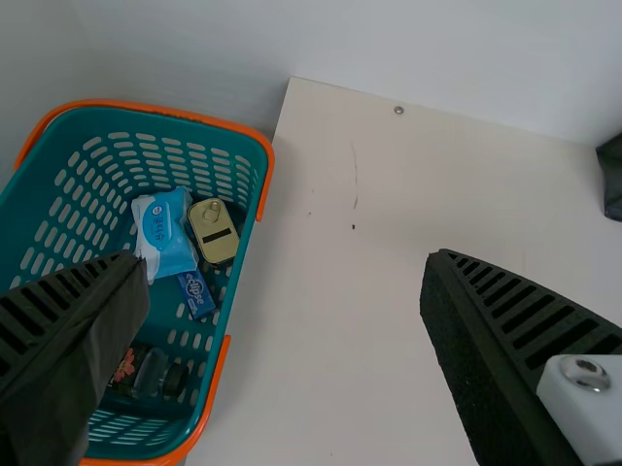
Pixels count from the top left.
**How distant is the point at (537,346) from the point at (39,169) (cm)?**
around 49.7 centimetres

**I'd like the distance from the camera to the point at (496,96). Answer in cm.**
around 54.1 centimetres

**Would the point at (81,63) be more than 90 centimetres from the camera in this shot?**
no

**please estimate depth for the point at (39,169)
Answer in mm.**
around 418 millimetres

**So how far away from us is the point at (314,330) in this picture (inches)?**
around 16.9 inches

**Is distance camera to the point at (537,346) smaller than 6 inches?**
yes

